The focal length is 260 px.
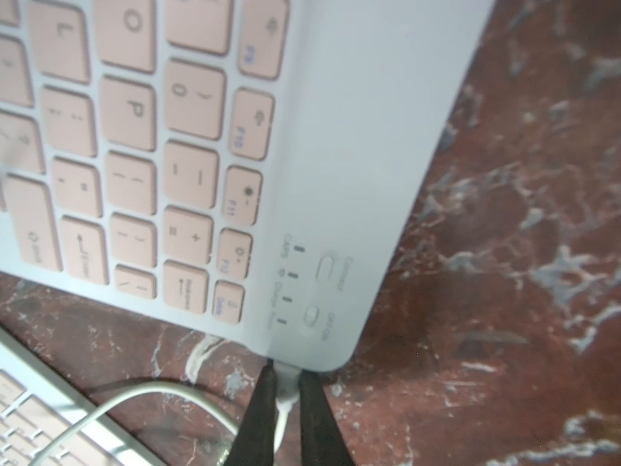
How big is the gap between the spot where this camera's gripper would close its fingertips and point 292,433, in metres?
0.03

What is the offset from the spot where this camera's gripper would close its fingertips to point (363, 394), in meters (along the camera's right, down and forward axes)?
(0.028, 0.006, 0.003)

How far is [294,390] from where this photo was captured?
3.66 inches

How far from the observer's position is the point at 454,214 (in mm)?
71

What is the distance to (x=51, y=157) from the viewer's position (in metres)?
0.06

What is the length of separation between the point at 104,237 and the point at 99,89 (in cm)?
3.7

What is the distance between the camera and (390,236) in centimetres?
6.9

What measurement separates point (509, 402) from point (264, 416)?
0.08 metres

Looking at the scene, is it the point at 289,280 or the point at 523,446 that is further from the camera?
the point at 523,446

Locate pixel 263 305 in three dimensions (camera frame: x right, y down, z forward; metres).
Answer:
(-0.015, 0.020, 0.078)

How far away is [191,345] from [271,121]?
0.08 meters

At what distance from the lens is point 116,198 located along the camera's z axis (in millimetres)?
66

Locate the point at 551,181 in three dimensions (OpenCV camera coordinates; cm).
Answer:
(5.6, -1.1, 6.7)

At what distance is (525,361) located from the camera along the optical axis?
0.09 metres

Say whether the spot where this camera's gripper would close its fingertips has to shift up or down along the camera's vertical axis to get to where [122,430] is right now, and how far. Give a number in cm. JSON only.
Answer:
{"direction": "down", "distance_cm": 4.1}

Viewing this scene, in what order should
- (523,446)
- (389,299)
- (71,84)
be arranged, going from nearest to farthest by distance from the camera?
(71,84) < (389,299) < (523,446)

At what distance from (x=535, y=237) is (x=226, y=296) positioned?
0.275 ft

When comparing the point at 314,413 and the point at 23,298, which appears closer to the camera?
the point at 314,413

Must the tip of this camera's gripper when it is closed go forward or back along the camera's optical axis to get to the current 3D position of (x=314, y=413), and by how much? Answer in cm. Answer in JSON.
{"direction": "back", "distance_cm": 2.4}

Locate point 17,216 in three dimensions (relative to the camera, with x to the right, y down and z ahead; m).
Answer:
(-0.087, -0.004, 0.069)

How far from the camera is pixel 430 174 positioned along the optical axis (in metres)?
0.07

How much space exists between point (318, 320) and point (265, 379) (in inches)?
1.04

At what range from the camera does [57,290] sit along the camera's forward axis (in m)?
0.09

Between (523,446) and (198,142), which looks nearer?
(198,142)

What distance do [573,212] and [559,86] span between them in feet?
0.09

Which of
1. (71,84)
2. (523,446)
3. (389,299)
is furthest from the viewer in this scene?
(523,446)

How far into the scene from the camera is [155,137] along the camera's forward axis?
0.06 metres
